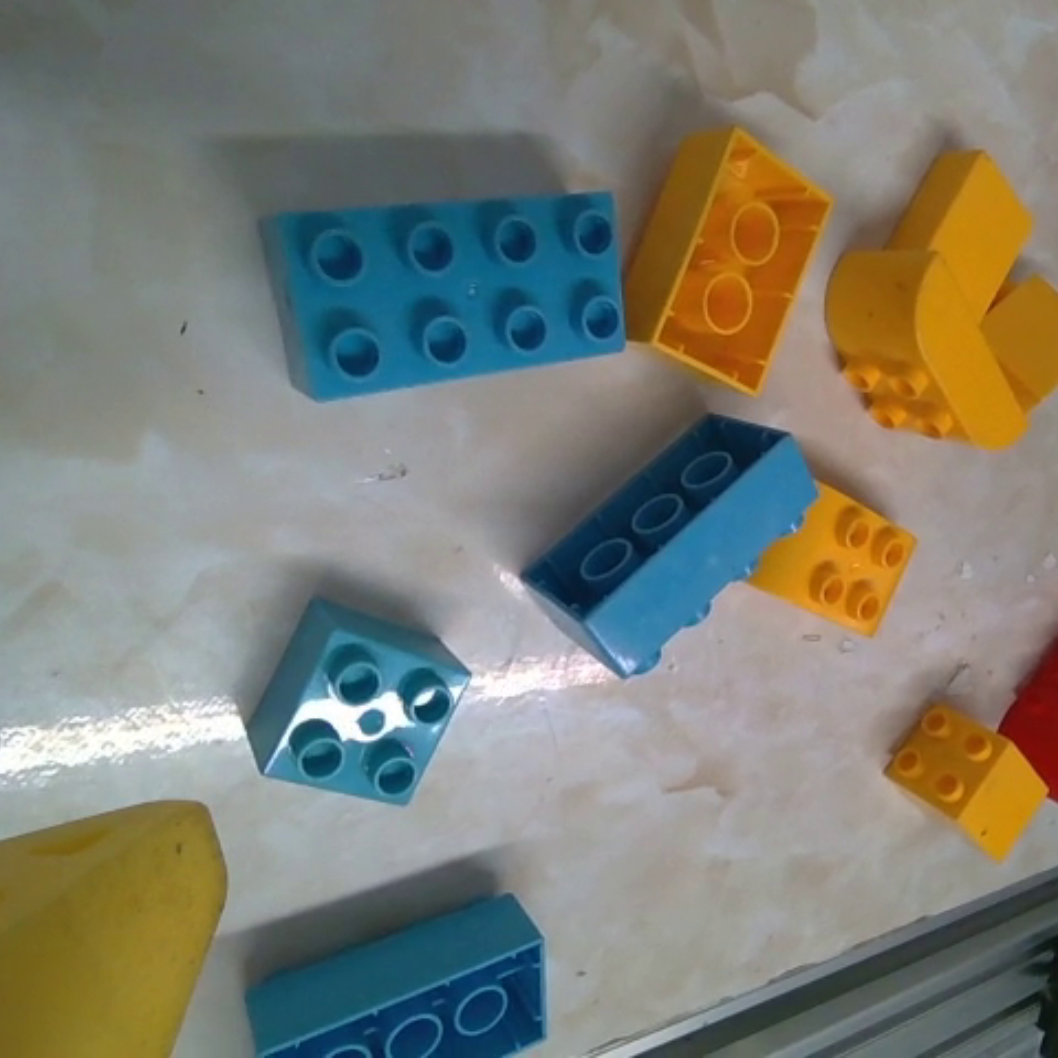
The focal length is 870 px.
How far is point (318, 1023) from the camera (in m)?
0.179
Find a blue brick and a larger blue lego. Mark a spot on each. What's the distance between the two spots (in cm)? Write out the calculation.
Blue brick: at (428, 292), depth ~ 15.6 cm
Larger blue lego: at (448, 986), depth ~ 19.9 cm
Gap in the image plane ~ 14.8 cm
Depth gap = 19.9 - 15.6 = 4.3 cm
Distance = sqrt(gap in the image plane**2 + depth gap**2) = sqrt(14.8**2 + 4.3**2) = 15.4 cm
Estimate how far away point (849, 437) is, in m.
0.248
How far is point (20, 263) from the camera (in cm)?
13.9
